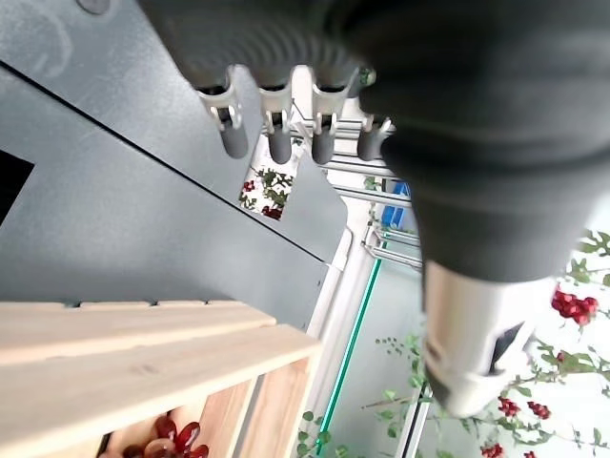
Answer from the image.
Q: What's the distance to the spot at (119,220) from the camera position?
A: about 264 mm
Q: please estimate depth for the spot at (132,83)
A: about 248 mm
Q: Let me know the depth of the spot at (256,223).
A: about 425 mm
Q: How far off is the spot at (161,176) from whoever took this picture?
A: about 287 mm
